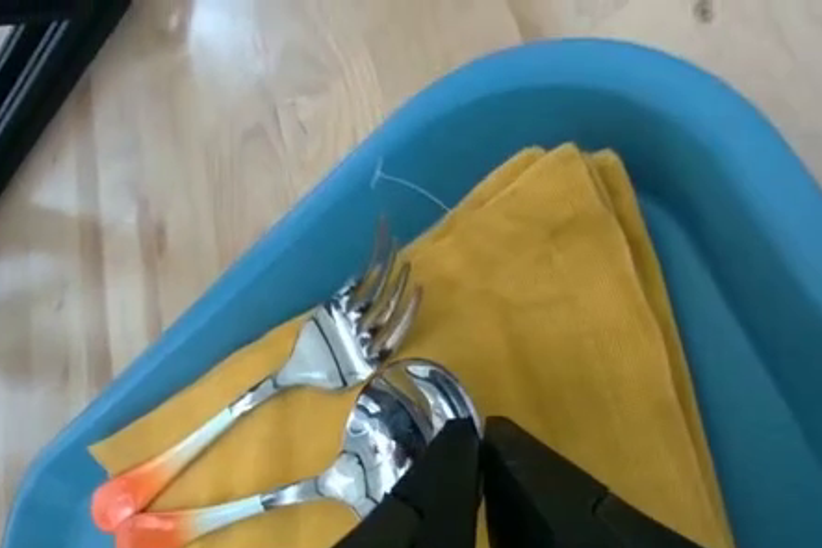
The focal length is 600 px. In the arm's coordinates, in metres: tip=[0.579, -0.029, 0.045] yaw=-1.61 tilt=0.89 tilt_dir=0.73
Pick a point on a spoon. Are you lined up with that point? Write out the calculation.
Spoon: at (385, 426)
Where the gripper would land if lowered vertically: (564, 447)
Offset right in the image ≈ -0.029 m
Offset up in the image ≈ 0.005 m
Image right, in the arm's axes = (cos(yaw), sin(yaw)) = (cos(-1.61), sin(-1.61)) = (-0.039, -0.999)
Image up, in the arm's axes = (-sin(yaw), cos(yaw)) = (0.999, -0.039)
Move = offset right × image right + offset up × image up = -0.029 × (-0.039, -0.999) + 0.005 × (0.999, -0.039) = (0.006, 0.029) m
New position = tip + move = (0.579, -0.029) + (0.006, 0.029) = (0.585, 0.000) m
Distance to move = √(0.006² + 0.029²) = 0.030 m
Lined up (within 0.02 m)? 0.030 ≥ 0.02, so no
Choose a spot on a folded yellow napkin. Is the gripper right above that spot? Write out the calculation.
Folded yellow napkin: at (565, 335)
Where the gripper would land if lowered vertically: (564, 447)
Offset right in the image ≈ 0.012 m
Offset up in the image ≈ 0.020 m
Image right, in the arm's axes = (cos(yaw), sin(yaw)) = (cos(-1.61), sin(-1.61)) = (-0.039, -0.999)
Image up, in the arm's axes = (-sin(yaw), cos(yaw)) = (0.999, -0.039)
Move = offset right × image right + offset up × image up = 0.012 × (-0.039, -0.999) + 0.020 × (0.999, -0.039) = (0.020, -0.013) m
New position = tip + move = (0.579, -0.029) + (0.020, -0.013) = (0.599, -0.042) m
Distance to move = √(0.020² + (-0.013)²) = 0.024 m
Lined up (within 0.02 m)? 0.024 ≥ 0.02, so no
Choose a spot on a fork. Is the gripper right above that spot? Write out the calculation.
Fork: at (349, 318)
Where the gripper would land if lowered vertically: (564, 447)
Offset right in the image ≈ -0.048 m
Offset up in the image ≈ 0.034 m
Image right, in the arm's axes = (cos(yaw), sin(yaw)) = (cos(-1.61), sin(-1.61)) = (-0.039, -0.999)
Image up, in the arm's axes = (-sin(yaw), cos(yaw)) = (0.999, -0.039)
Move = offset right × image right + offset up × image up = -0.048 × (-0.039, -0.999) + 0.034 × (0.999, -0.039) = (0.036, 0.047) m
New position = tip + move = (0.579, -0.029) + (0.036, 0.047) = (0.615, 0.018) m
Distance to move = √(0.036² + 0.047²) = 0.059 m
Lined up (within 0.02 m)? 0.059 ≥ 0.02, so no
